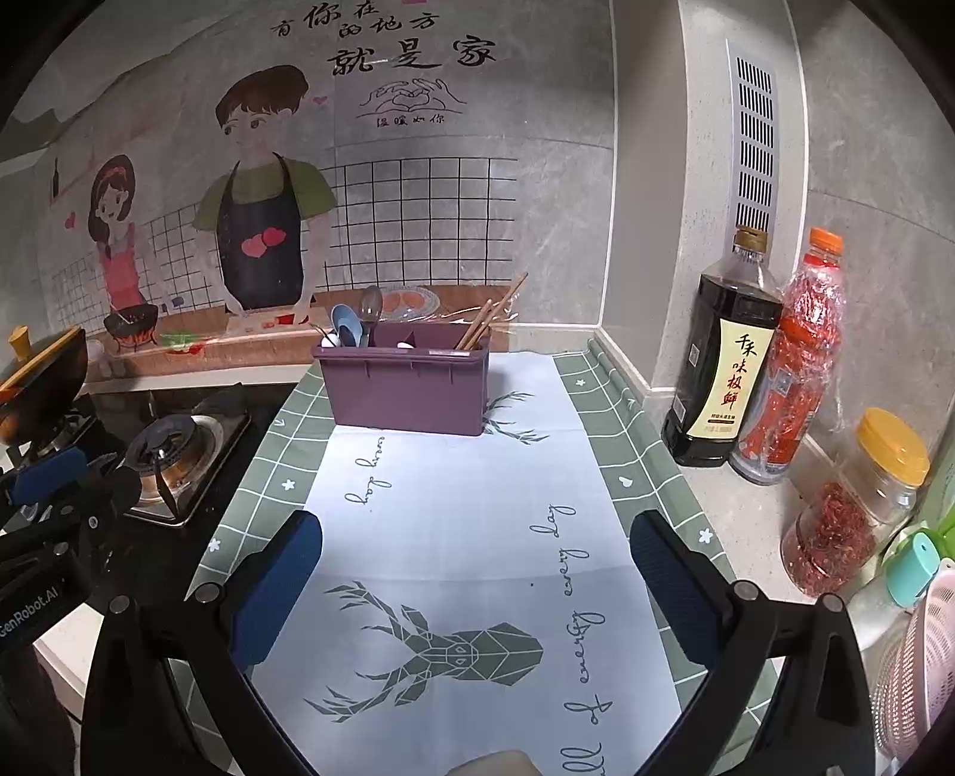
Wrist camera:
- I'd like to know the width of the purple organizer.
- It's about 0.13 m across.
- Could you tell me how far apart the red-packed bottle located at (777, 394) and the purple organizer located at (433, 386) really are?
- I'd say 0.37 m.
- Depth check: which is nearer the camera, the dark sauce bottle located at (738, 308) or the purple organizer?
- Closer: the dark sauce bottle
